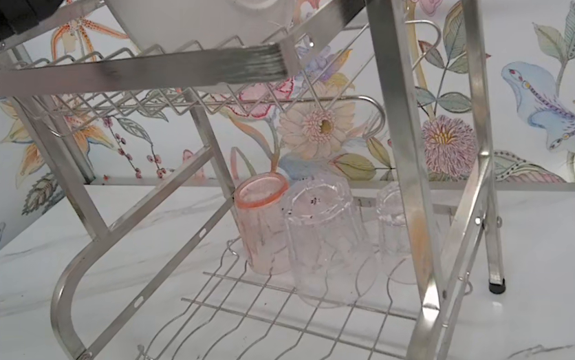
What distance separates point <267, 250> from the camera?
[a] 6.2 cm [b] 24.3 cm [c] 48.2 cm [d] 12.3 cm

c

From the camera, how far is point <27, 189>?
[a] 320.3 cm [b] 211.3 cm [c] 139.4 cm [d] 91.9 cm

d

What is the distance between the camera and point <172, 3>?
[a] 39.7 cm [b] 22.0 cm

b

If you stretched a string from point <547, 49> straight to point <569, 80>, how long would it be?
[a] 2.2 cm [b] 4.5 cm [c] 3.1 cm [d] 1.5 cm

b

